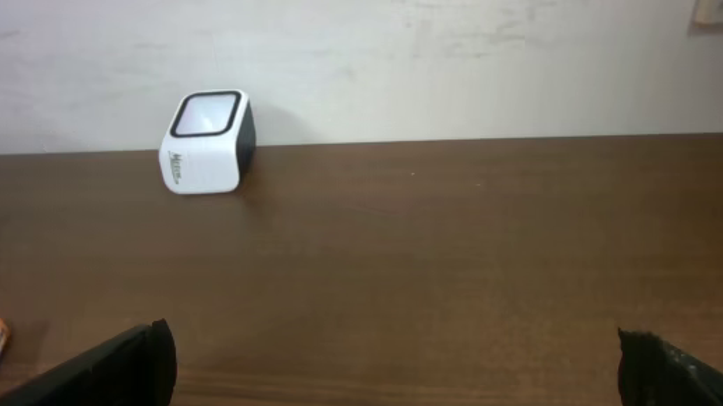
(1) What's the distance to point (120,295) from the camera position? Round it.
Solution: Point (120,295) sits about 40 centimeters away.
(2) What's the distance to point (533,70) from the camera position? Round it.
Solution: Point (533,70) sits about 57 centimeters away.
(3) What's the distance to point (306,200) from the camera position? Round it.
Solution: Point (306,200) sits about 51 centimeters away.
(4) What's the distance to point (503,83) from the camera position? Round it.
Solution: Point (503,83) sits about 58 centimeters away.
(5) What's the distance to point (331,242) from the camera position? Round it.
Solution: Point (331,242) sits about 44 centimeters away.
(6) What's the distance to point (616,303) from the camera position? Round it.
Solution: Point (616,303) sits about 33 centimeters away.
